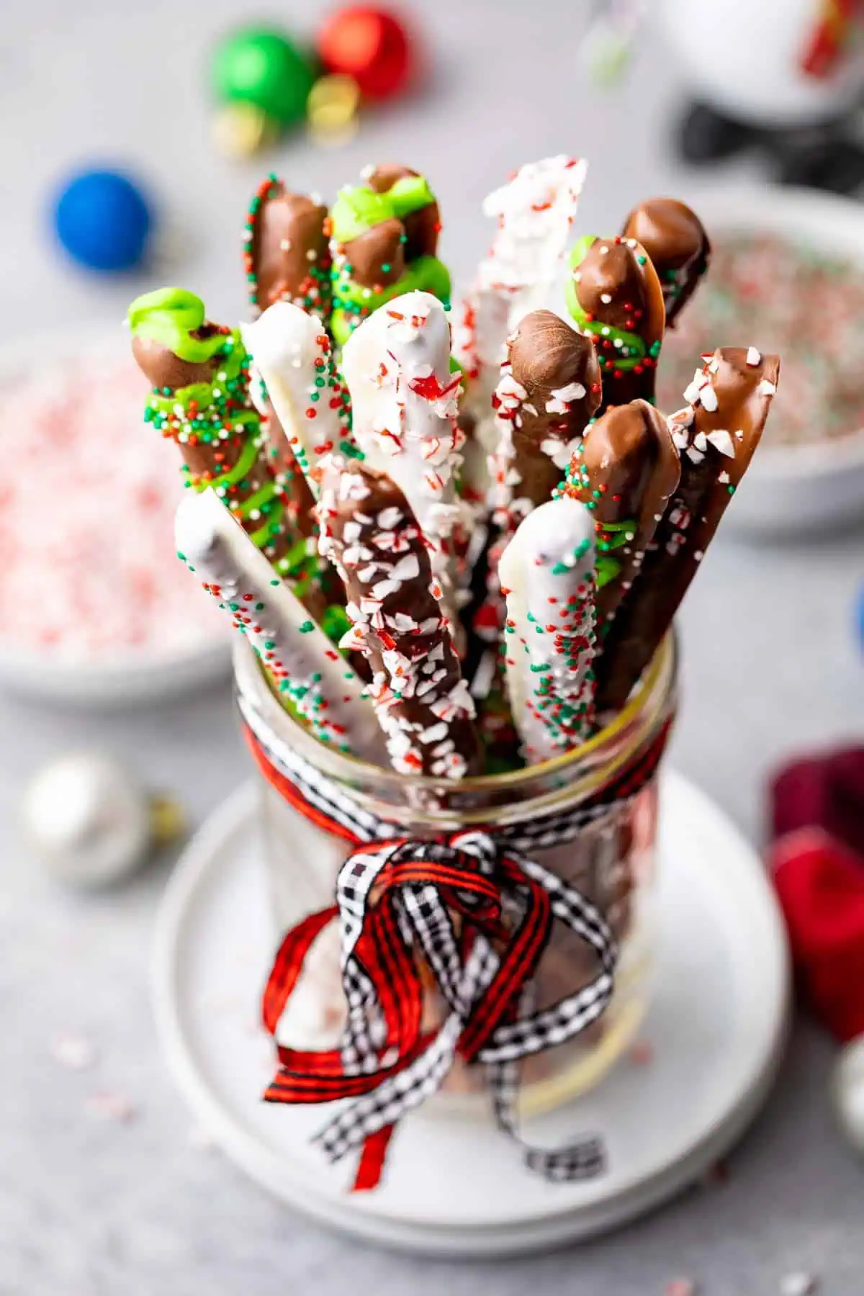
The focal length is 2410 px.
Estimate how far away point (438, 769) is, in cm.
51.7
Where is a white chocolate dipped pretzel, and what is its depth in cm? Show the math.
Position in the image: (513, 281)
Opposite edges: (469, 486), (552, 157)
Span in the image = √((552 - 469)² + (486 - 157)²) = 339 px
True span ≈ 7.2 cm
Distance from the camera = focal length × true span / span in the image = 2410 × 7.2 / 339 = 51.2 cm
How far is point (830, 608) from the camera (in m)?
0.769
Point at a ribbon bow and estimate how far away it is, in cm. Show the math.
Position in the image: (456, 944)
Opposite edges: (374, 1185), (448, 835)
Span in the image = √((448 - 374)² + (1185 - 835)²) = 358 px
True span ≈ 8.2 cm
Distance from the camera = focal length × true span / span in the image = 2410 × 8.2 / 358 = 55.2 cm
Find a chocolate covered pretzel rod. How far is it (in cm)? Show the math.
Position in the image: (690, 505)
Opposite edges: (605, 708), (753, 348)
Span in the image = √((753 - 605)² + (708 - 348)²) = 389 px
True span ≈ 8.0 cm
Distance from the camera = focal length × true span / span in the image = 2410 × 8.0 / 389 = 49.6 cm
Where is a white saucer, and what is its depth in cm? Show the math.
Position in the image: (461, 1153)
Opposite edges: (171, 1059), (783, 1043)
Span in the image = √((783 - 171)² + (1059 - 1043)²) = 612 px
True span ≈ 16.1 cm
Distance from the camera = focal length × true span / span in the image = 2410 × 16.1 / 612 = 63.4 cm
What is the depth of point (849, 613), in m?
0.766
